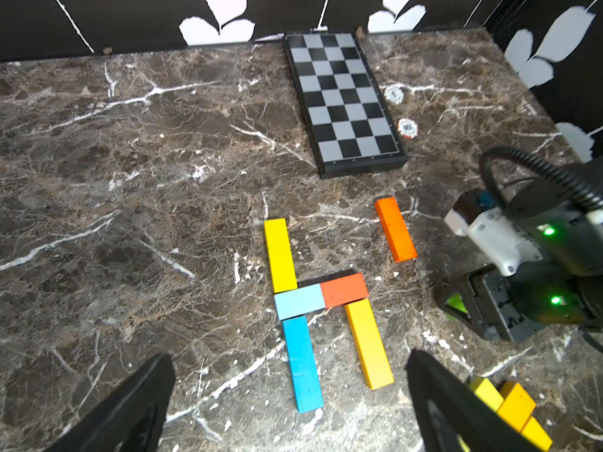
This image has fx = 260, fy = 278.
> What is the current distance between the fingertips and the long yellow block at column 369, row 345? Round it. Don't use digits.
twenty-five centimetres
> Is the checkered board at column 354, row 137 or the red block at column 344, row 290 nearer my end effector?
the red block
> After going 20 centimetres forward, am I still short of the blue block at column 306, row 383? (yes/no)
no
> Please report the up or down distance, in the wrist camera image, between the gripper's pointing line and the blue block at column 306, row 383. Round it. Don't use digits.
nineteen centimetres down
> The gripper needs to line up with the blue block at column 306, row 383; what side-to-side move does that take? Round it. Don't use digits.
two centimetres to the right
